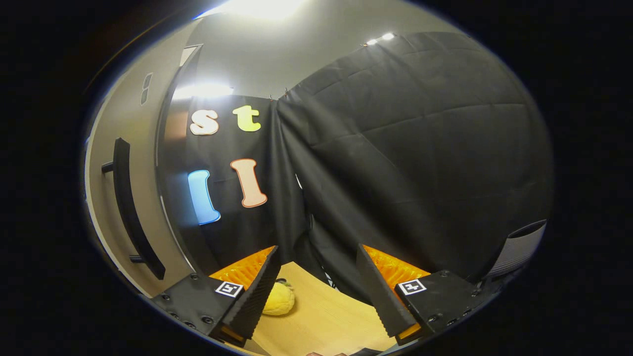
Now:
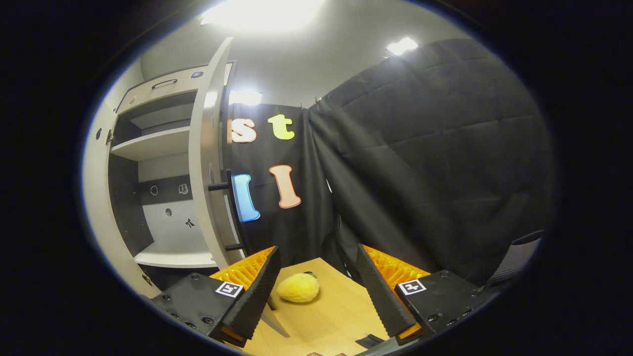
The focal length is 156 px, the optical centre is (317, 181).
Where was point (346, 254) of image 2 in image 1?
[323, 257]
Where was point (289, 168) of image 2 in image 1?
[252, 162]
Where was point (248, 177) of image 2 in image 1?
[207, 173]
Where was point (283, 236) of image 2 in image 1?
[248, 239]
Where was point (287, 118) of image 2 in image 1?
[253, 109]
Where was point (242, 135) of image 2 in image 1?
[203, 127]
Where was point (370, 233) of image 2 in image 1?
[347, 233]
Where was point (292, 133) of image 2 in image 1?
[258, 125]
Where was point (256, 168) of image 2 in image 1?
[216, 163]
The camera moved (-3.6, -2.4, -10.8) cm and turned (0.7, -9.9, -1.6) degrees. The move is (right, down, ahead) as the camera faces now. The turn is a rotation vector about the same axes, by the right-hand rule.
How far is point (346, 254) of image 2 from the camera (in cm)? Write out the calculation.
In image 1: (323, 257)
Lens distortion: too large to triangulate
Depth by eye ≈ 102.1 cm
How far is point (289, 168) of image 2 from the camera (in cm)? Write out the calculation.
In image 1: (252, 162)
Lens distortion: small
Without the rotation = (252, 162) rotated by (-0.7, 9.9, 1.6) degrees = (282, 164)
Disparity in x = 282 - 289 = -7 px, too small to triangulate
Depth by eye ≈ 107.7 cm
